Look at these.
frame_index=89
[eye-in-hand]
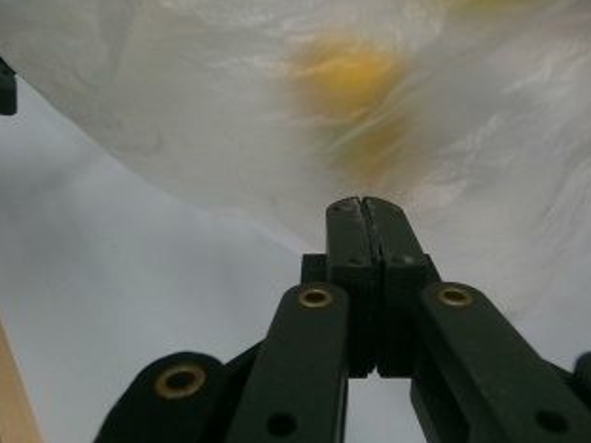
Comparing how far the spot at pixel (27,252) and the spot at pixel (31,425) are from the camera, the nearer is the spot at pixel (31,425).
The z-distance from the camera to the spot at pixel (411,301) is 8 centimeters.
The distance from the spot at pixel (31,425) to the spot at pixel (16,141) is 36 centimeters.
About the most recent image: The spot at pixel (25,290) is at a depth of 38 centimeters.
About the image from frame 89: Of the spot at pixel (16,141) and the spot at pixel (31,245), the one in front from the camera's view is the spot at pixel (31,245).
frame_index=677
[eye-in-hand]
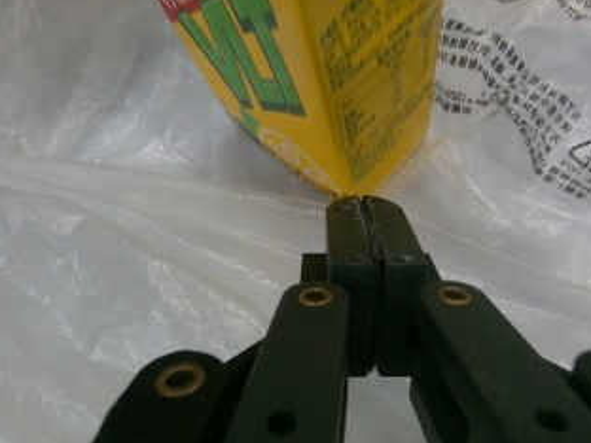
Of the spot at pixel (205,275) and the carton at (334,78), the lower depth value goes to the carton at (334,78).
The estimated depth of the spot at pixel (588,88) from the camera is 12 centimeters.
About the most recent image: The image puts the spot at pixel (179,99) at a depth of 18 centimeters.
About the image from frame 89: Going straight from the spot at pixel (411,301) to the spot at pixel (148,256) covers 31 centimeters.
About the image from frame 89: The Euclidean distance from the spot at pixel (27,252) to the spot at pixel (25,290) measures 4 centimeters.
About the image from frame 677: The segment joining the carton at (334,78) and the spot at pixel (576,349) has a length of 10 centimeters.
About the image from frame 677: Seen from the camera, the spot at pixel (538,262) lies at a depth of 12 centimeters.
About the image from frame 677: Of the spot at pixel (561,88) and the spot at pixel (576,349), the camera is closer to the spot at pixel (576,349).
